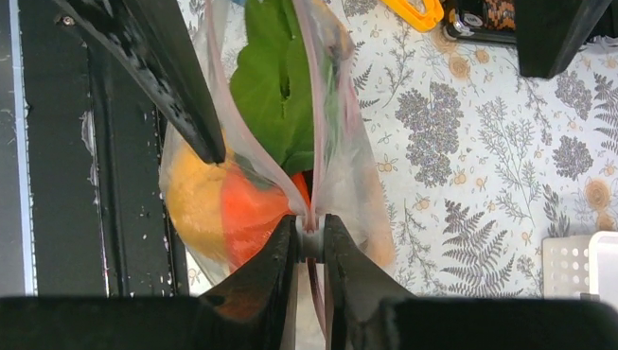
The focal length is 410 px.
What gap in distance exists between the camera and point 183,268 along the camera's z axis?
0.413m

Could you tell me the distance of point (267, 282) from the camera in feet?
0.275

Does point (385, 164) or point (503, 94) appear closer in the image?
point (385, 164)

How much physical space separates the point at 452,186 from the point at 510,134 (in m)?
0.110

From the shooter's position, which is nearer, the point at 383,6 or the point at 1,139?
the point at 1,139

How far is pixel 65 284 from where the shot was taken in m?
0.386

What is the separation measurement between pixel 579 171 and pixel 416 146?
234 mm

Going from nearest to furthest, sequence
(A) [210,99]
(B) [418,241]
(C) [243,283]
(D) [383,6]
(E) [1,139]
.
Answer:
(C) [243,283]
(A) [210,99]
(E) [1,139]
(B) [418,241]
(D) [383,6]

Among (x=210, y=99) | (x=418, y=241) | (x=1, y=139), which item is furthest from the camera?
(x=418, y=241)

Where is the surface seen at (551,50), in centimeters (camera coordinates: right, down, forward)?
(6.1, -3.1, 10.1)

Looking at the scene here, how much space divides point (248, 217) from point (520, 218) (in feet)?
1.428

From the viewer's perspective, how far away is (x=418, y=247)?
46.9 cm

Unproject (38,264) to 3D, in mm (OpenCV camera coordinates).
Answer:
(-254, 84, 383)

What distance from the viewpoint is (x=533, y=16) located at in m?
0.104

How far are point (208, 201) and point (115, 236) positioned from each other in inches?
10.10

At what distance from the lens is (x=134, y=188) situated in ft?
1.352

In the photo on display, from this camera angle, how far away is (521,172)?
20.13 inches

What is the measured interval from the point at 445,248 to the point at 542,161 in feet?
0.595

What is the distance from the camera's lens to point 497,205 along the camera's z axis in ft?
1.632

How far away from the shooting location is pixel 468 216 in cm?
48.7

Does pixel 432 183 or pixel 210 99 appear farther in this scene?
pixel 432 183

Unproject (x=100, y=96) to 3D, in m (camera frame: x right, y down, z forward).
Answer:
(-0.212, -0.081, 0.417)

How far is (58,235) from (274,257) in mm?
374
